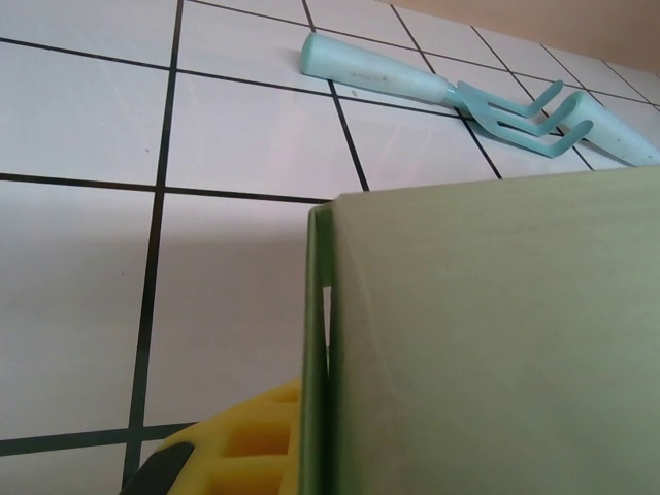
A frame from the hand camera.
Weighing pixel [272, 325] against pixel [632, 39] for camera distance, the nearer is pixel [272, 325].
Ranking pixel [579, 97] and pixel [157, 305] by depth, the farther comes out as pixel [579, 97].
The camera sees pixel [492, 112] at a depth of 307 mm.
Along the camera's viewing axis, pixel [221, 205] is 178 mm out.
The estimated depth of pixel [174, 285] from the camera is 148 mm.
